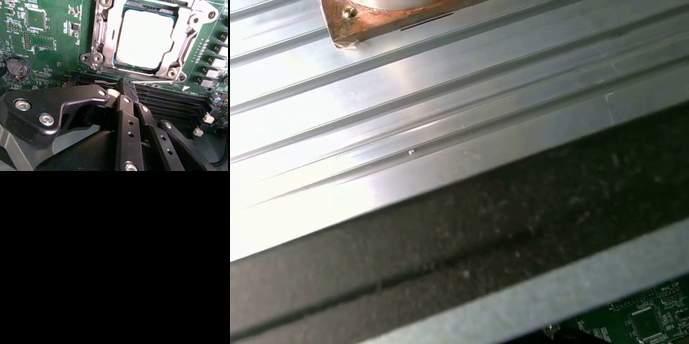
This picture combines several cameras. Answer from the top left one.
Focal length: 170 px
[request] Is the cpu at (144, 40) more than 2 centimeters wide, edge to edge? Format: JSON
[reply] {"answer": true}
